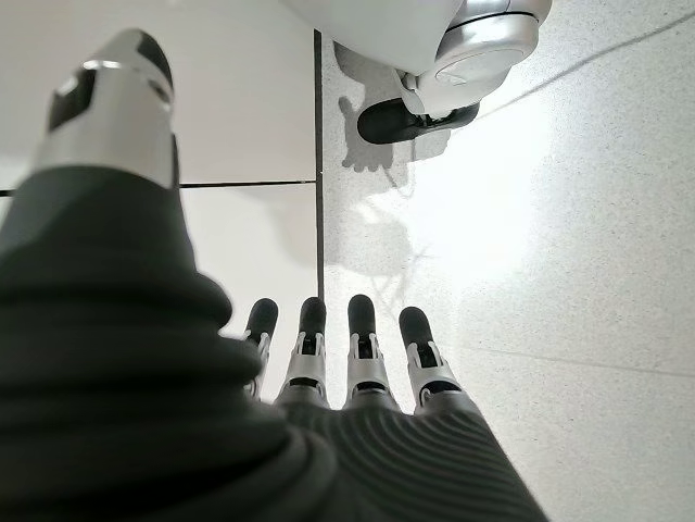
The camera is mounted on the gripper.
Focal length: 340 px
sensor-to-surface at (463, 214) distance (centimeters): 59.7
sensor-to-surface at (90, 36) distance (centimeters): 20.9
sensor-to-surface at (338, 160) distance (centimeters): 64.4
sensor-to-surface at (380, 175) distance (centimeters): 62.7
